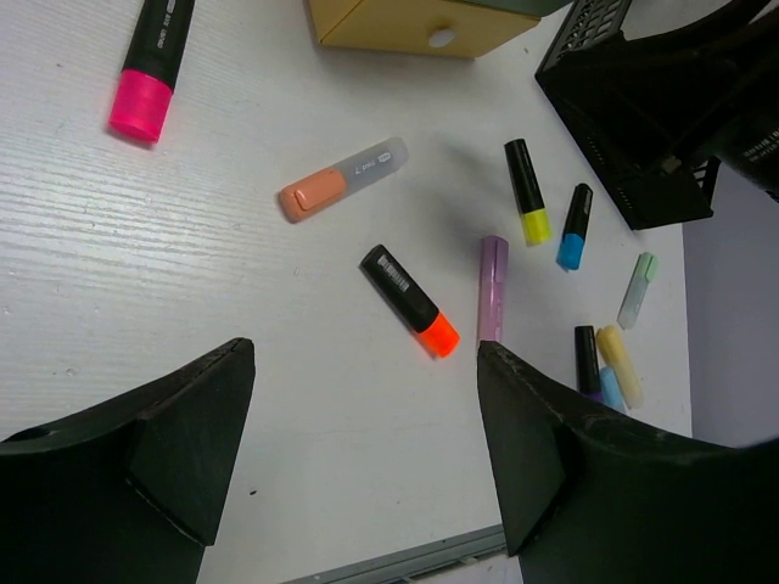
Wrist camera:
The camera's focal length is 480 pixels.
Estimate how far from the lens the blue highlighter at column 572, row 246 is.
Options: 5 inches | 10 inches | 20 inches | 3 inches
20 inches
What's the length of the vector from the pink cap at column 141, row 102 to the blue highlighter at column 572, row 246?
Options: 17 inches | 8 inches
17 inches
